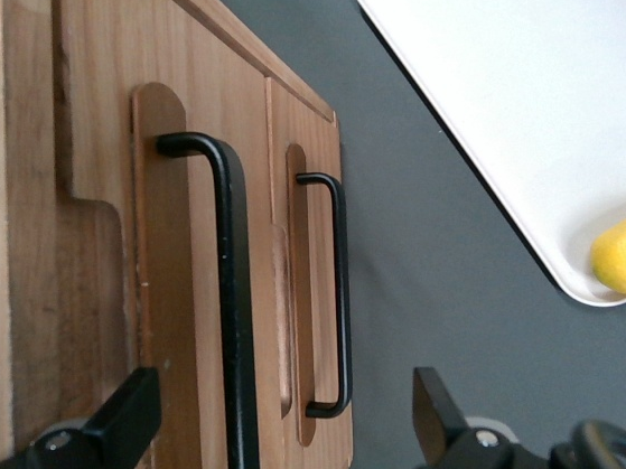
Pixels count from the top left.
Input: How far does the surface at (412,148) lie from the point of view of this shot? (Unit: m)
Output: Approximately 0.402 metres
Input: Where in the image can you see a cream tray? Answer can't see it if you can't see it.
Output: (483,93)
Input: How much distance separates the camera from the surface at (49,462)? (Unit: m)
Output: Approximately 0.091 metres
